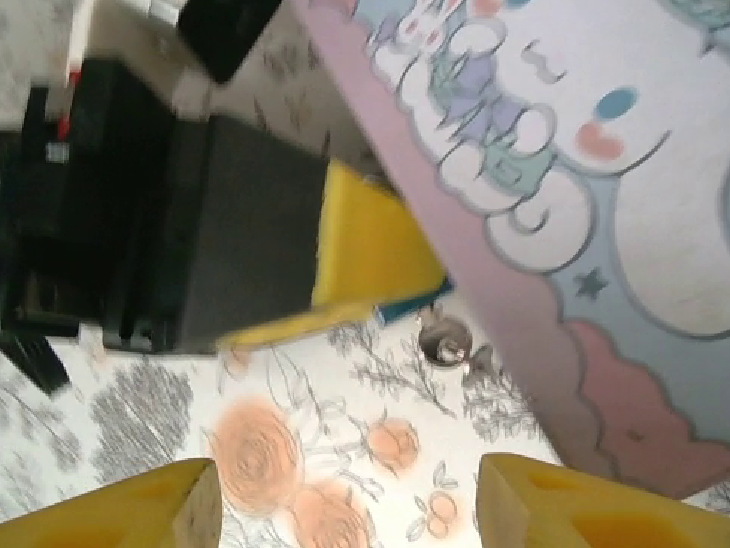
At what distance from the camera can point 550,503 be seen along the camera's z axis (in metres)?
0.074

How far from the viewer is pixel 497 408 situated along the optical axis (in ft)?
0.626

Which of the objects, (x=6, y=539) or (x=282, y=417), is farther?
(x=282, y=417)

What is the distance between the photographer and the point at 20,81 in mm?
332

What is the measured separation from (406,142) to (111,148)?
6.8 centimetres

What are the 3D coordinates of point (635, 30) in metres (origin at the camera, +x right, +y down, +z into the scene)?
(0.053, -0.048, 0.116)

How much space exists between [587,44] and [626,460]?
0.267ft

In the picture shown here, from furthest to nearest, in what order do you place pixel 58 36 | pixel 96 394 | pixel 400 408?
pixel 58 36 → pixel 96 394 → pixel 400 408

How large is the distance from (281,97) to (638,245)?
17.9 centimetres

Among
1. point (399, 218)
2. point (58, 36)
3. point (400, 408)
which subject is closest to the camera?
point (399, 218)

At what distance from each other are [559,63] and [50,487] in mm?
274

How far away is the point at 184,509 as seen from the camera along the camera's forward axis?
7.6cm

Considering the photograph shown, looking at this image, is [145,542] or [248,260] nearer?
[145,542]

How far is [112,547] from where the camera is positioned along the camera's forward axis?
0.070m

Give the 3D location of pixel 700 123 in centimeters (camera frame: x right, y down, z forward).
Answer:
(6.2, -2.8, 10.8)

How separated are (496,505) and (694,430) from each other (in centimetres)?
4.1

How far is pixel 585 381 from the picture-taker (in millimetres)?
112

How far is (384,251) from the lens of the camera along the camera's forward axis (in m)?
0.143

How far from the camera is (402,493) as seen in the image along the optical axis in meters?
0.198

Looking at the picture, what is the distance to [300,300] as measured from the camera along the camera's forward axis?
0.134 meters

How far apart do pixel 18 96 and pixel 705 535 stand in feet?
1.253

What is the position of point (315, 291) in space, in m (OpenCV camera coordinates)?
(-0.011, 0.004, 0.134)

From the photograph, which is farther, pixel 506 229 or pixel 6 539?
pixel 506 229
